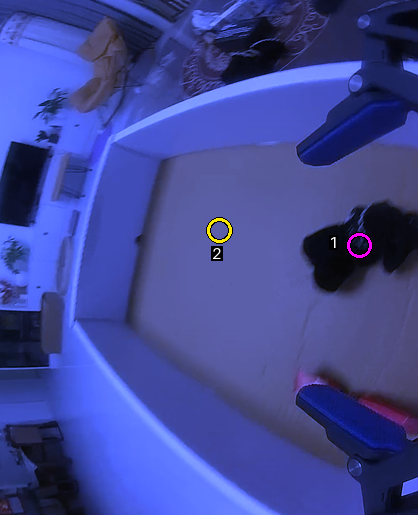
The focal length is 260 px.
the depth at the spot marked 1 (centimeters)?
16.5
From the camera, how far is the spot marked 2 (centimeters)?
29.3
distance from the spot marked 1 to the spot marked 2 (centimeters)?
16.1
